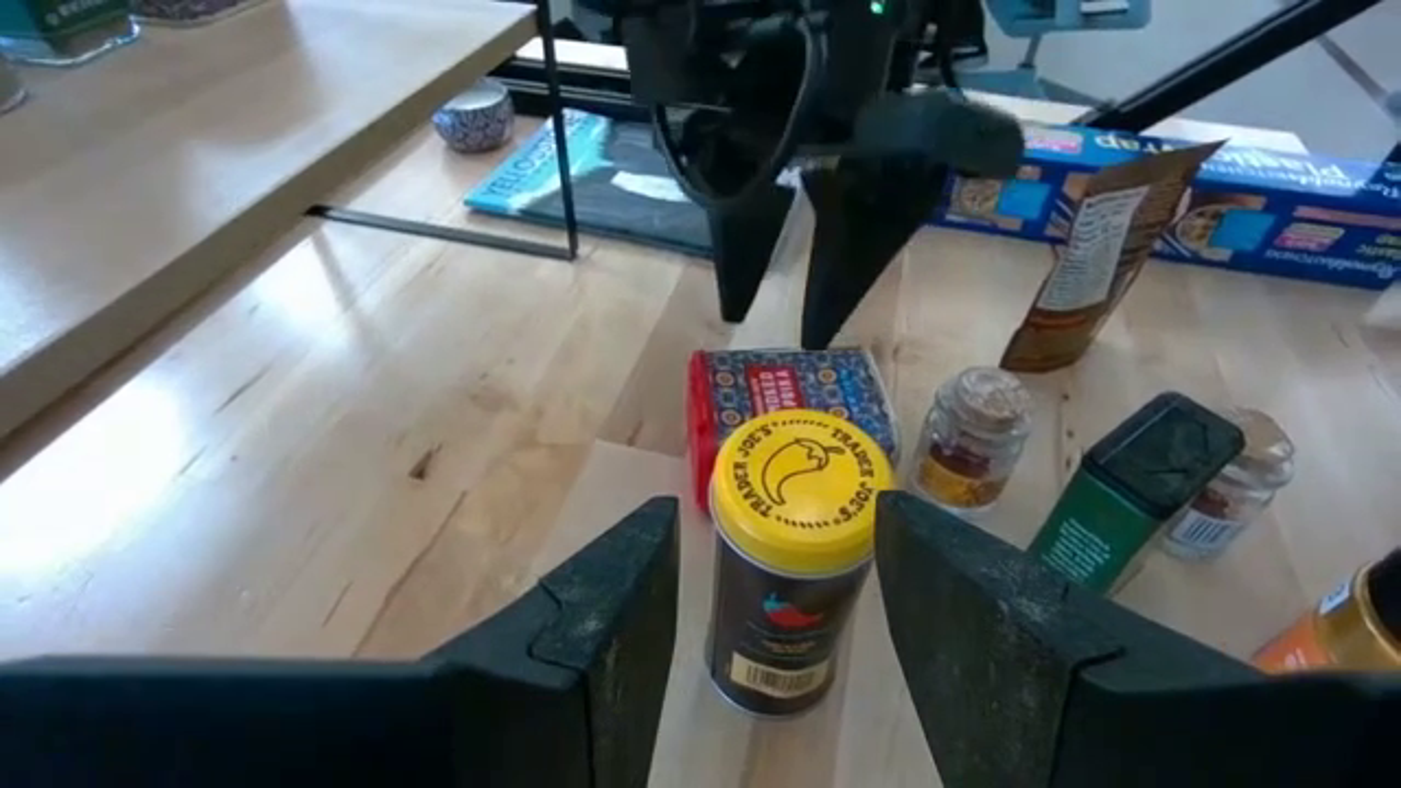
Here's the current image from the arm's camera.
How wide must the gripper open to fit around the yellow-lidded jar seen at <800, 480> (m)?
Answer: 0.040
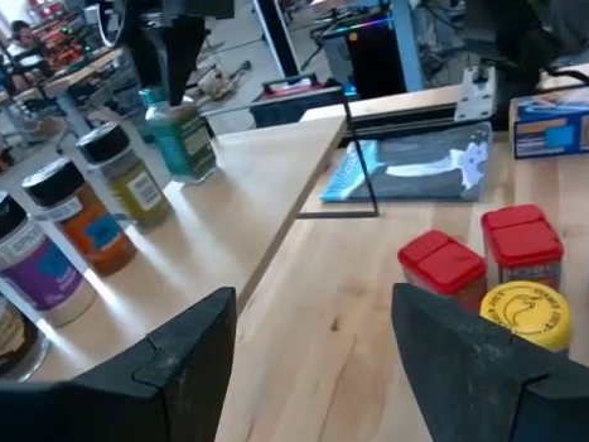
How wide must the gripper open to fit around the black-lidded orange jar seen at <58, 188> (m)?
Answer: 0.041
